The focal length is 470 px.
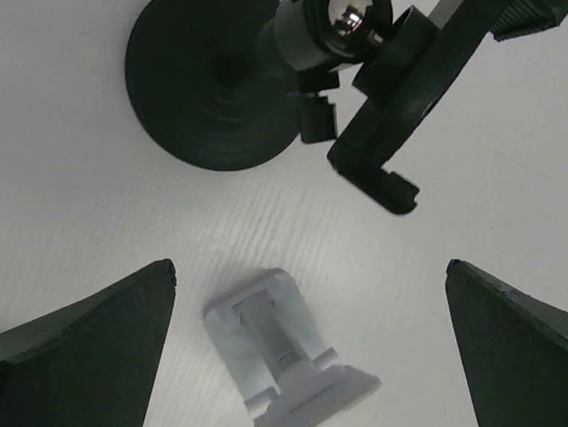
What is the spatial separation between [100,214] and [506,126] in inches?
11.80

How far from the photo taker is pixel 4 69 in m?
0.255

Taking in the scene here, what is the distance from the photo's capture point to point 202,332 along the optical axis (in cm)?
31.1

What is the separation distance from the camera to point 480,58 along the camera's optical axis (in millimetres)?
342

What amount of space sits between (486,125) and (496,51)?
56 mm

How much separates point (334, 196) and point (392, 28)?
200mm

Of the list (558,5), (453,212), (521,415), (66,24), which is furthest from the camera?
(453,212)

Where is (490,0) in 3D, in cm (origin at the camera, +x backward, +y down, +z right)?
(-11.6, -5.4, 5.2)

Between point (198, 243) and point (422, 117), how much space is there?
20.5 cm

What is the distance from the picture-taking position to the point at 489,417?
0.110 meters

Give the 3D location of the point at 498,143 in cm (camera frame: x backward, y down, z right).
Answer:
(-35.9, -5.5, 16.9)

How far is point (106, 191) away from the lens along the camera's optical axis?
0.280 m

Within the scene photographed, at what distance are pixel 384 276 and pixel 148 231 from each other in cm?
17.0

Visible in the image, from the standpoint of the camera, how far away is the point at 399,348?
361mm

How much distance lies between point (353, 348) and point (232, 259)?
118 mm

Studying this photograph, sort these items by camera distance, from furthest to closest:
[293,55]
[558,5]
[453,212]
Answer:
[453,212], [293,55], [558,5]

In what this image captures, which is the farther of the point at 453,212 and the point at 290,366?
the point at 453,212

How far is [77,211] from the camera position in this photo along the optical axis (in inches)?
10.89

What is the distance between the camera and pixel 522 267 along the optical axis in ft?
1.271

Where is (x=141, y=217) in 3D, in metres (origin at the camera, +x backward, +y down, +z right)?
(-0.288, 0.002, -0.085)

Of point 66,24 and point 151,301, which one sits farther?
point 66,24

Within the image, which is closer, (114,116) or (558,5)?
(558,5)

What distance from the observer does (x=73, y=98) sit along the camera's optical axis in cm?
26.7
